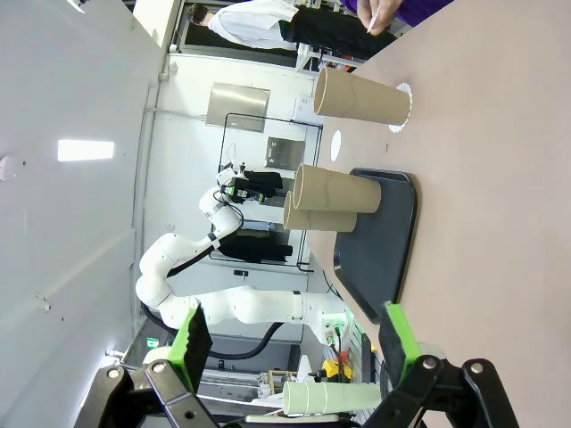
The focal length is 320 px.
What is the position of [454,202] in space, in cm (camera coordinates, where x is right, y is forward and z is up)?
(20.9, 37.4, 2.6)

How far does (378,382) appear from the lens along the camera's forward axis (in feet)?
2.548

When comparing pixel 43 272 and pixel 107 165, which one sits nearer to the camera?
pixel 43 272

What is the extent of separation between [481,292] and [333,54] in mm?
3091

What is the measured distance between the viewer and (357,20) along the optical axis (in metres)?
2.058

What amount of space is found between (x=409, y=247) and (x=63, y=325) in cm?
301.7

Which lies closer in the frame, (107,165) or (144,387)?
(144,387)

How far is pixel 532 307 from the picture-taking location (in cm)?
22.9

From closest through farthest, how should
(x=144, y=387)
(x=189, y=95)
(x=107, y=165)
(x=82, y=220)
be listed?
1. (x=144, y=387)
2. (x=82, y=220)
3. (x=107, y=165)
4. (x=189, y=95)

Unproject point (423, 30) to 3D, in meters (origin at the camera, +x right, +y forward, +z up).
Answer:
(0.233, 0.462, 0.336)

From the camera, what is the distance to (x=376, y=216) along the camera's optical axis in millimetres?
615

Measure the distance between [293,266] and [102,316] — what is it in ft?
8.592

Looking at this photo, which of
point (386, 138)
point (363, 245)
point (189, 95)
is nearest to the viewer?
point (386, 138)

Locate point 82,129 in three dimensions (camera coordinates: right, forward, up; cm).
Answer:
(-185.1, 239.0, 83.2)

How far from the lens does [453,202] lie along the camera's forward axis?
0.376m

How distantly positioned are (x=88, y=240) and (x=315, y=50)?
2.922 m

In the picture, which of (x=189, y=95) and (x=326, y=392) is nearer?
(x=326, y=392)

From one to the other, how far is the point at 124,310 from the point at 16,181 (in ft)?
9.057

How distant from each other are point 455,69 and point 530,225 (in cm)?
25.5

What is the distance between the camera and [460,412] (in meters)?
0.083

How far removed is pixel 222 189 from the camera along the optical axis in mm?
1092

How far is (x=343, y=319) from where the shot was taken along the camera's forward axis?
1.030 metres

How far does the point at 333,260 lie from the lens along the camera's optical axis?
2.825 feet
